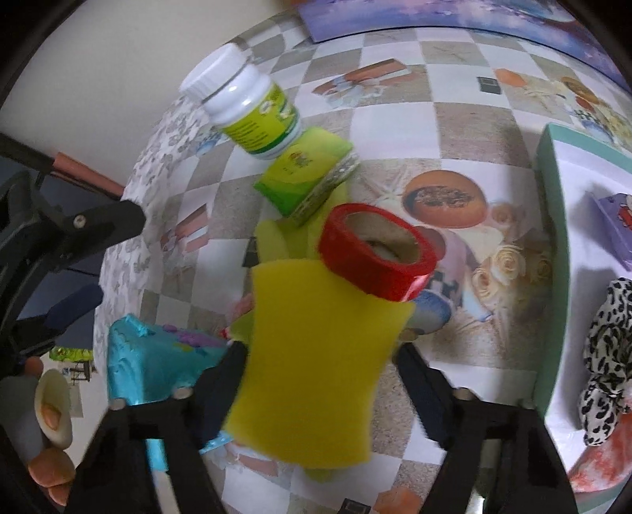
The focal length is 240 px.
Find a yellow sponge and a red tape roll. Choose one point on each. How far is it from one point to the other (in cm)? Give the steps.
Yellow sponge: at (321, 345), depth ≈ 9.5 cm
Red tape roll: at (369, 257), depth ≈ 9.2 cm
Gap across the image ≈ 3.9 cm
Depth gap = 9.5 − 9.2 = 0.3 cm
Total distance = √(gap across the image² + depth gap²) = √(3.9² + 0.3²) = 3.9 cm
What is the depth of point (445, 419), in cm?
6.2
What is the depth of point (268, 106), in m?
0.139
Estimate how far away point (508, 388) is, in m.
0.091
